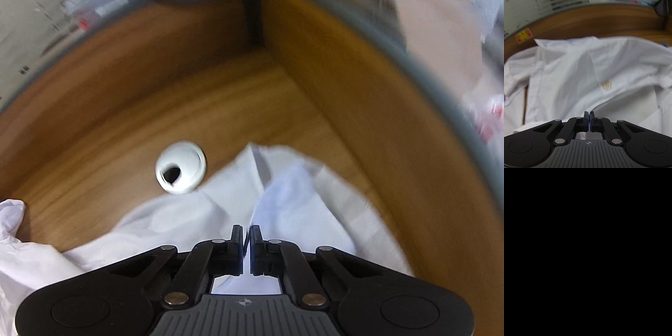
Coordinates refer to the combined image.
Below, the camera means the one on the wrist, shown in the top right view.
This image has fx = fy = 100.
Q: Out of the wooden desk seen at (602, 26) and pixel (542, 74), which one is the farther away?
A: The wooden desk seen at (602, 26) sits farther back.
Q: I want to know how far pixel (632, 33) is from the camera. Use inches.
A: Close to 13.4 in.
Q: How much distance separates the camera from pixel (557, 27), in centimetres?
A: Estimated at 29.0 cm.
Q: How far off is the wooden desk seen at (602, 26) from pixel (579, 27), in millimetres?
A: Somewhere around 93 mm.
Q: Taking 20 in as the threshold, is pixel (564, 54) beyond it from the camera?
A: No.
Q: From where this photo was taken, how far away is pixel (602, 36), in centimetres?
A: Looks like 34.4 cm.
